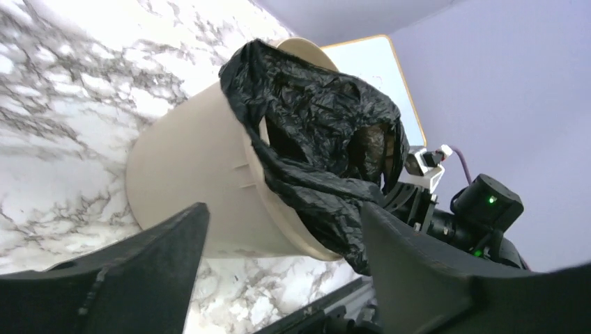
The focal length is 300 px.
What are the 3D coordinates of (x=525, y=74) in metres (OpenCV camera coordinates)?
(0.577, -0.246, 0.758)

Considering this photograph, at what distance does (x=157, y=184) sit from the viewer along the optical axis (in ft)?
1.049

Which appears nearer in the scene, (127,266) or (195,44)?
(127,266)

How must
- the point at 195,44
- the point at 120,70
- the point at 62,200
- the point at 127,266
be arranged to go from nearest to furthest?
1. the point at 127,266
2. the point at 62,200
3. the point at 120,70
4. the point at 195,44

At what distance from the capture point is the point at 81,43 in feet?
1.208

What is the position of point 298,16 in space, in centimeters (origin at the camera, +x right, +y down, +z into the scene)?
(0.0, -42.3, 82.3)

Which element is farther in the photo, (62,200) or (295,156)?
(62,200)

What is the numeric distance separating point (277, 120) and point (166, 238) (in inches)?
5.78

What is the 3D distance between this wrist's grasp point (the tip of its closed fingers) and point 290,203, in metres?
0.075

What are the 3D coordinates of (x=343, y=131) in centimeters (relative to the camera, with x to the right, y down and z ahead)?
(3.9, -3.4, 26.2)

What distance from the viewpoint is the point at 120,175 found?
373 millimetres

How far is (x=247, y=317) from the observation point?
49.1 centimetres

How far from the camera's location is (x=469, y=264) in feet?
0.230

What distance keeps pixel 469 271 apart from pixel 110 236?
0.387m

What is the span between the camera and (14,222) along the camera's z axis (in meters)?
0.282

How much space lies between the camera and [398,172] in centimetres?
38.5

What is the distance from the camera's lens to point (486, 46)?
2.657ft

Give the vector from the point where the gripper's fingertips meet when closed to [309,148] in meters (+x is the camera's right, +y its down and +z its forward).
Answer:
(0.016, -0.036, 0.093)

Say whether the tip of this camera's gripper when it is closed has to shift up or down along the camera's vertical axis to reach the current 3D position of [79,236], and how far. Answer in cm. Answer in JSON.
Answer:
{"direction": "down", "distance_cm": 5.3}

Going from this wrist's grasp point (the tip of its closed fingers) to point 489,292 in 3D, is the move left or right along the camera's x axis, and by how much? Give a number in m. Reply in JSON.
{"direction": "right", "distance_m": 0.040}

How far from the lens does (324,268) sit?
0.720 meters

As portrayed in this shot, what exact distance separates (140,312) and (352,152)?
0.305 m

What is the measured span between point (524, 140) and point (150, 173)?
0.845 meters

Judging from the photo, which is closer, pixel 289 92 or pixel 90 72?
pixel 289 92

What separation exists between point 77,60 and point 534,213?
0.949m

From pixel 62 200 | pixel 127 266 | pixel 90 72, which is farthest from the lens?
pixel 90 72

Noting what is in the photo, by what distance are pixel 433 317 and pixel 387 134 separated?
302 mm
